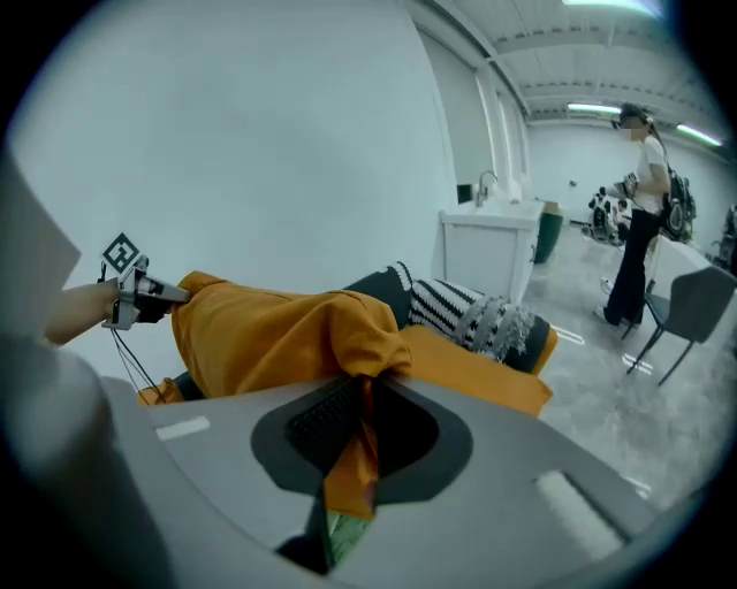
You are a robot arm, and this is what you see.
Q1. How far back from the lens is the surface at (214, 219)?
[a] 22 centimeters
[b] 37 centimeters
[c] 104 centimeters
[d] 62 centimeters
A1. [b]

Q2. The surface at (309, 219) or the surface at (433, 163), which one's closer?
[a] the surface at (433, 163)
[b] the surface at (309, 219)
A2. [b]

Q3. Looking at this photo, what's the depth of the surface at (506, 177)?
[a] 314 centimeters
[b] 166 centimeters
A3. [b]

Q4. Between the surface at (369, 276) and the surface at (245, 190), what's closest to the camera?
[a] the surface at (369, 276)
[b] the surface at (245, 190)
A4. [b]

